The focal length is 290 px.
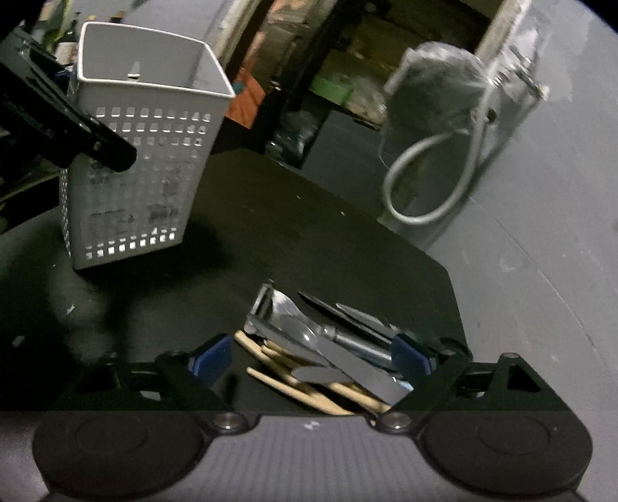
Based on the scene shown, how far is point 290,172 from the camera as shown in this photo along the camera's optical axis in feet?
1.76

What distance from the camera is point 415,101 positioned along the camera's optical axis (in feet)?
1.64

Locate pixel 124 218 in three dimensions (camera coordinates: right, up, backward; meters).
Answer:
(-0.138, 0.039, -0.174)

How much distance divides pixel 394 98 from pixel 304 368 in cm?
59.2

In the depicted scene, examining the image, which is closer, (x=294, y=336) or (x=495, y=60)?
(x=294, y=336)

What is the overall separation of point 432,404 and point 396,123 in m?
0.66

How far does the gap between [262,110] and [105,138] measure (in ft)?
5.16

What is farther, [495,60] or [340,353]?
[495,60]

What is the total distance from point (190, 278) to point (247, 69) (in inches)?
67.02

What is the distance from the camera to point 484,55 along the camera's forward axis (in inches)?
19.85

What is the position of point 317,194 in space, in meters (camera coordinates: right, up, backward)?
(0.008, 0.139, -0.504)

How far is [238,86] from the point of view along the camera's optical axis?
144.1 centimetres

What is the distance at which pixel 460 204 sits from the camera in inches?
25.09

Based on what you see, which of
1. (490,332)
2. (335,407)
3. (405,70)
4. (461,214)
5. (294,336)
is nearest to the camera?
(335,407)

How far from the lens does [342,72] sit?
63.36 inches

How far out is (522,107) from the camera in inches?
18.19

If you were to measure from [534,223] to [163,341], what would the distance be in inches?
17.99

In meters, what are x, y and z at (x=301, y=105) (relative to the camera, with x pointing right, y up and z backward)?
(-0.079, 1.150, -1.748)

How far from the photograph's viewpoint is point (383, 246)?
18.25 inches

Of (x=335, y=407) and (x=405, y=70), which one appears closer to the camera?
(x=335, y=407)

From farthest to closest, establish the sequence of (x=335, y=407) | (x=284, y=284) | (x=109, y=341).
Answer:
(x=284, y=284), (x=335, y=407), (x=109, y=341)

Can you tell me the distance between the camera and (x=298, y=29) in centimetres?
115.9

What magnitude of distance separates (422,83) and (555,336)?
511 millimetres
